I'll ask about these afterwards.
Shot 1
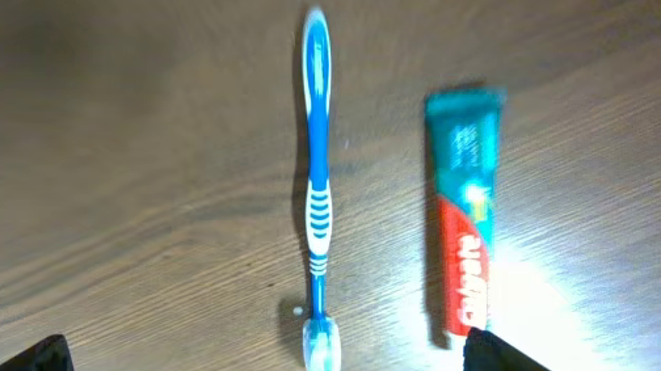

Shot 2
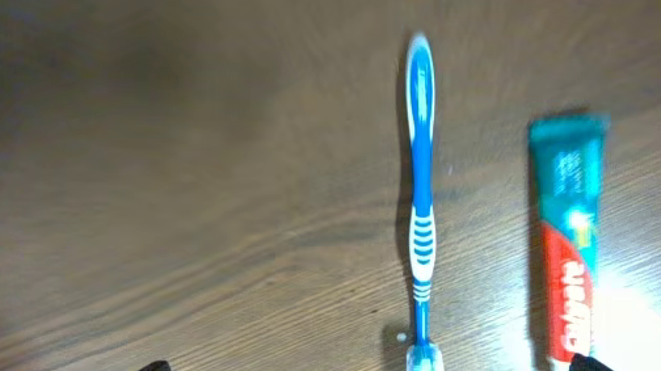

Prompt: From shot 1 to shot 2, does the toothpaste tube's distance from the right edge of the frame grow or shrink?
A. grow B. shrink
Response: B

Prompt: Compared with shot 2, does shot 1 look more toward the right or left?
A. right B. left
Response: A

